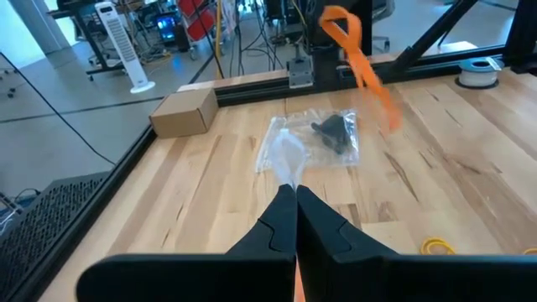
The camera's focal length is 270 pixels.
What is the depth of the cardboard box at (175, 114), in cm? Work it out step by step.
Physical span ≈ 13.8 cm
Endpoints: (149, 119), (217, 108)
Span in the image = √((217 − 149)² + (119 − 108)²) = 69 px
Depth = focal length × physical span / span in the image = 270 × 13.8 / 69 = 54.0 cm
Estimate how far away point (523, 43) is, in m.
0.497
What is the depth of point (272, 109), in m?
0.564
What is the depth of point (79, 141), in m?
2.349
